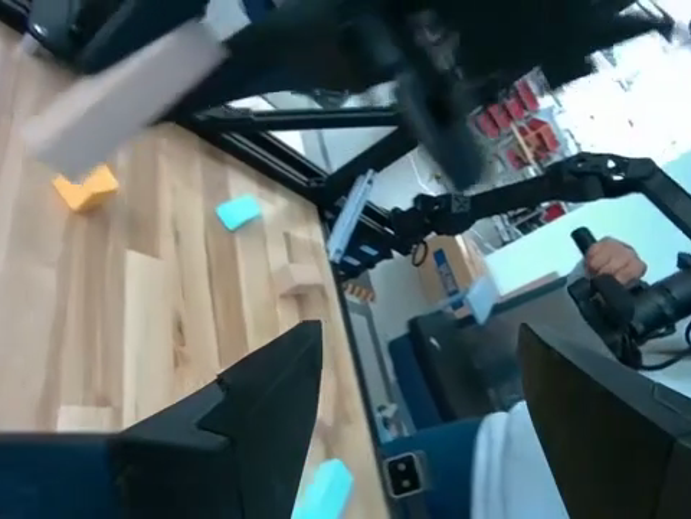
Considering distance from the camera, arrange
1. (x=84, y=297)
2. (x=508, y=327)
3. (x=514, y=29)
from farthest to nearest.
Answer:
(x=508, y=327), (x=84, y=297), (x=514, y=29)

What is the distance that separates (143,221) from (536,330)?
43.7 cm

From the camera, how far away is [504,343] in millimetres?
1641

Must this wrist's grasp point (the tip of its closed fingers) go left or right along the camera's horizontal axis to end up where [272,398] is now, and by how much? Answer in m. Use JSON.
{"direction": "left", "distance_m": 0.031}

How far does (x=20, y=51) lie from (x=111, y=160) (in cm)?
11.8

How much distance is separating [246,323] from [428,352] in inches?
42.62

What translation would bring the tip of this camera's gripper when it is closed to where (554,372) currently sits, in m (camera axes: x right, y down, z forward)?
(0.019, 0.001, -0.025)

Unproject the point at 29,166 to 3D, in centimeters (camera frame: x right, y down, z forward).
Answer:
(-25.2, -7.4, 39.5)

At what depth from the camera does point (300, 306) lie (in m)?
0.588

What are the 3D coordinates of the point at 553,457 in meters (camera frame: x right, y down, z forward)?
(0.040, 0.038, 0.085)

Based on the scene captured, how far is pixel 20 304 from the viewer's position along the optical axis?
338mm

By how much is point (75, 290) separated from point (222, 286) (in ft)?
0.490

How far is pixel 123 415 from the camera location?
353 millimetres

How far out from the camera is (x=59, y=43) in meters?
0.464

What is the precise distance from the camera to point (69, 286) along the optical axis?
1.221 ft

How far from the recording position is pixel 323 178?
75.7 cm

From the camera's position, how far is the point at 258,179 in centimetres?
65.9

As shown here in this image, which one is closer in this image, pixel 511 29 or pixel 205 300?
pixel 511 29

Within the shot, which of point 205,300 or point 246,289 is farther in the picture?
point 246,289

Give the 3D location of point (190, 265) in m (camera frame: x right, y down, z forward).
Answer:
(-0.153, 0.007, 0.481)

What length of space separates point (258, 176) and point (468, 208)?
1.364ft

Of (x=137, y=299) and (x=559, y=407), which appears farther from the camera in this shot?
(x=137, y=299)

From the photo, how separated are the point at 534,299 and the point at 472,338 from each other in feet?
0.881

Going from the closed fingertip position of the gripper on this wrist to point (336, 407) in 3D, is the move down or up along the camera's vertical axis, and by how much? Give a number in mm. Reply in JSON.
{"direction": "down", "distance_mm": 153}

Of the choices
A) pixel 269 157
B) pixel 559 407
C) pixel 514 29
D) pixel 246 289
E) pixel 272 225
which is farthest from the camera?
pixel 269 157

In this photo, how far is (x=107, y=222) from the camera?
42.8 cm

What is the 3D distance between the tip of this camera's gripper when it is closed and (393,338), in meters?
1.511
